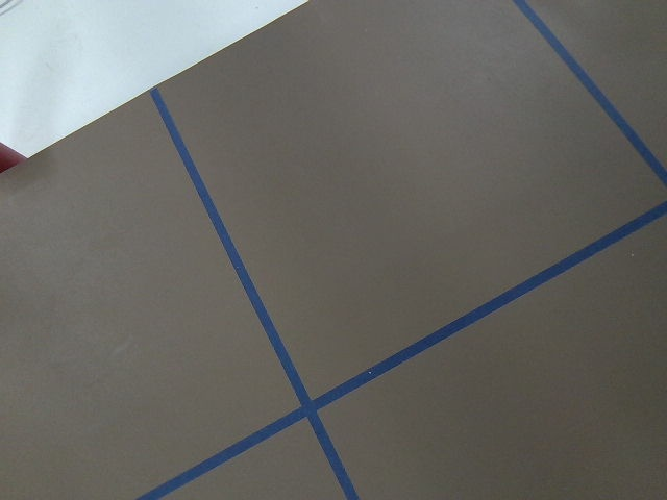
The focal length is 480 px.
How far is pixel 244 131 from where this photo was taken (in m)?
0.522

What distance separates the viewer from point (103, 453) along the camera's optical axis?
0.463m

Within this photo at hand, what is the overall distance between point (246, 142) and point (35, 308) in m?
0.283

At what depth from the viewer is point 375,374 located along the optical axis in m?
0.447

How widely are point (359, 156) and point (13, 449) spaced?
453 millimetres

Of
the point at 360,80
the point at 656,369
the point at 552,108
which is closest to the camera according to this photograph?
the point at 656,369

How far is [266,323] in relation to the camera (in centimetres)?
47.2

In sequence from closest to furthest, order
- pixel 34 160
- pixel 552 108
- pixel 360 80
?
pixel 552 108, pixel 360 80, pixel 34 160

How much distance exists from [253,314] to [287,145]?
0.590 feet

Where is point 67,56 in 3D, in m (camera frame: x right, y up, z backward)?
(-0.379, 0.278, -0.685)

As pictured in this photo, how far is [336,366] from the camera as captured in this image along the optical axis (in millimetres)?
454

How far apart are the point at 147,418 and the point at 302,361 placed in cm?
16.0

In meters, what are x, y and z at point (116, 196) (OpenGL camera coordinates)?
(-0.236, 0.061, -0.525)

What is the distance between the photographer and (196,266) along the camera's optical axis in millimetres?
495

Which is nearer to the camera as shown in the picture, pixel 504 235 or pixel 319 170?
pixel 504 235

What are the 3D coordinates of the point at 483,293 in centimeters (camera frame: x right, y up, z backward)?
(13.9, -3.8, -45.0)

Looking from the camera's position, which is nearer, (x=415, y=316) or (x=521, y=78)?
(x=415, y=316)

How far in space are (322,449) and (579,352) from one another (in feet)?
0.804

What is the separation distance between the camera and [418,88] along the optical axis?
0.505 meters

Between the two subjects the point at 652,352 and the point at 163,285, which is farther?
the point at 163,285

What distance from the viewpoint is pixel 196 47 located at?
65.5cm

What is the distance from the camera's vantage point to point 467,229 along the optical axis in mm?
465

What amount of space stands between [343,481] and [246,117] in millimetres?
378
